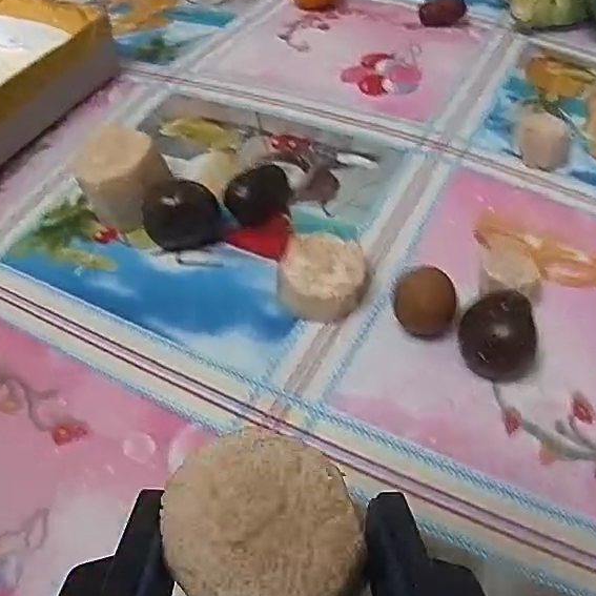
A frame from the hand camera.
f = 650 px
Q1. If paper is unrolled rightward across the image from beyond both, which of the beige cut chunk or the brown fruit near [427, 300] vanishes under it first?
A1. the beige cut chunk

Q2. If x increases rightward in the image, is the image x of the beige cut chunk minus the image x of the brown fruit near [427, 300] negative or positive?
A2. negative

